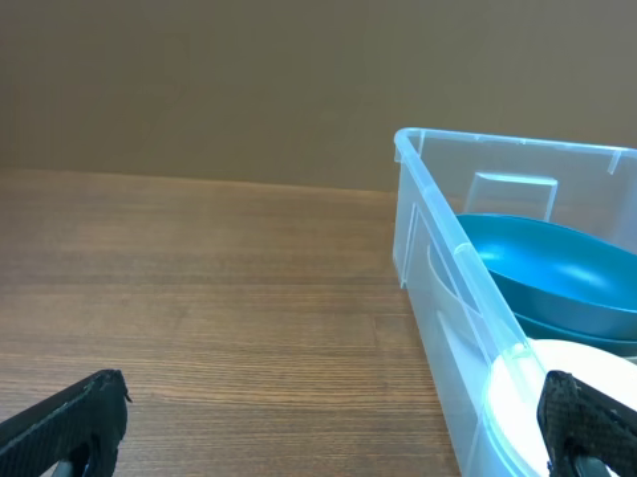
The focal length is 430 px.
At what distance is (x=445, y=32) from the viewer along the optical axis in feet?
1.723

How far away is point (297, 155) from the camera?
1.981ft

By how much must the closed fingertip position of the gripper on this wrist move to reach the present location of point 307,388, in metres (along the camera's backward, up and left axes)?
(-0.214, -0.074, 0.011)

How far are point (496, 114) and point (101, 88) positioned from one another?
20.49 inches

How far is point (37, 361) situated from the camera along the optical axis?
12.42 inches

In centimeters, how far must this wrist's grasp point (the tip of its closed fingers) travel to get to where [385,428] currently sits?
21.6

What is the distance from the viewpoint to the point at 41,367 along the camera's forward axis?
12.20 inches

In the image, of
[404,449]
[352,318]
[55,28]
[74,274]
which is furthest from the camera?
[55,28]

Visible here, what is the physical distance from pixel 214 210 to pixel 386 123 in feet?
0.840

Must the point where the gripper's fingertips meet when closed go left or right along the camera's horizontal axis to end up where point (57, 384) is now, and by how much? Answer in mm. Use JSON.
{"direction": "left", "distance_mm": 181}

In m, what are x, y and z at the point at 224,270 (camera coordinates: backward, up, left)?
(-0.429, -0.032, 0.092)

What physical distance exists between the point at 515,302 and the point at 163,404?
0.802ft

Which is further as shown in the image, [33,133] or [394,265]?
[33,133]

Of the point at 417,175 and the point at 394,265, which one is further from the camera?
the point at 394,265

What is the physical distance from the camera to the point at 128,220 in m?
0.501

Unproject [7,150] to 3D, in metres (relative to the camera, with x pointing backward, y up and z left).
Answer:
(-0.595, 0.120, 0.421)

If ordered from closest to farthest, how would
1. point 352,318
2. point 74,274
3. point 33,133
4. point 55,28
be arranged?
point 352,318
point 74,274
point 55,28
point 33,133

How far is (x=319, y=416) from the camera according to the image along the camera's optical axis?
0.290 meters

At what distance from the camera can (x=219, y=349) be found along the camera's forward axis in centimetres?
33.7

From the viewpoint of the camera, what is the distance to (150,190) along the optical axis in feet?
1.890

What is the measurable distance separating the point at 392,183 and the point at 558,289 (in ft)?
0.953

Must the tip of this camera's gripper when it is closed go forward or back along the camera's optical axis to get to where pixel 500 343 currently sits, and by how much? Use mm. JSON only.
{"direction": "forward", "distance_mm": 80}

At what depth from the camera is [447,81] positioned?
55.5 centimetres

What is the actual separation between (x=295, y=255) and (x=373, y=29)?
0.294 m

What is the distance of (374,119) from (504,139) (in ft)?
0.642

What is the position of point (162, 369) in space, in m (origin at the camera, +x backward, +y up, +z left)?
(-0.317, -0.095, 0.113)
